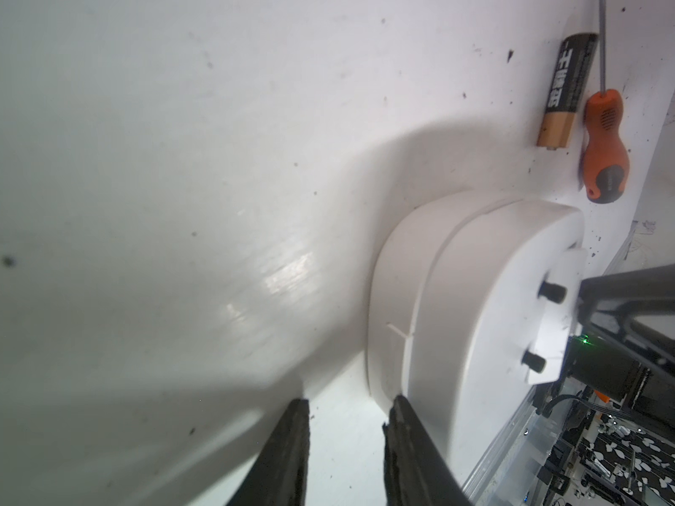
**Question:** Shift the hand to face the black-and-copper battery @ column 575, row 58: how much over and up or down?
1. 108 mm right / 103 mm down 2. 108 mm left / 103 mm up 3. 108 mm right / 103 mm up 4. 108 mm left / 103 mm down
**Answer:** 3

**Question:** whats the distance gripper tips -> the screwdriver
1. 235 mm 2. 112 mm
**Answer:** 1

**Question:** How deep is the black-and-copper battery relative to the fingertips, in the gripper's pointing direction?
1. 507 mm 2. 97 mm 3. 169 mm 4. 292 mm
**Answer:** 2

